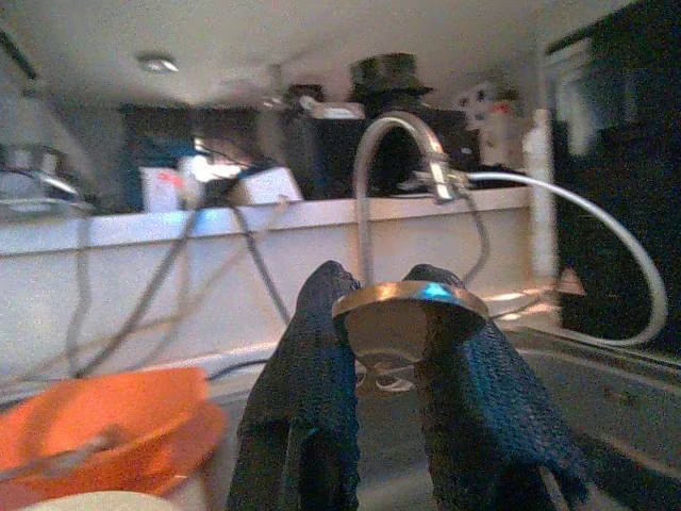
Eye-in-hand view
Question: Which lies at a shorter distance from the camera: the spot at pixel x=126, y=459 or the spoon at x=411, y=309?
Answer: The spoon at x=411, y=309 is closer.

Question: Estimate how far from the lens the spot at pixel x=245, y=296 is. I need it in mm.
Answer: It's roughly 597 mm from the lens.

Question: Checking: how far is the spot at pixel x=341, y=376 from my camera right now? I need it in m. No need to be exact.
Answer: It's about 0.07 m away.

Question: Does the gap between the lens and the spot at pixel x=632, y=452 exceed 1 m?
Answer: no

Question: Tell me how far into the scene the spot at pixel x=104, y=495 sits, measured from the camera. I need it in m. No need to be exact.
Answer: 0.25 m, roughly.

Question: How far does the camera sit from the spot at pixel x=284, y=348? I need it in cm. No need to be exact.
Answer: It's 7 cm away.

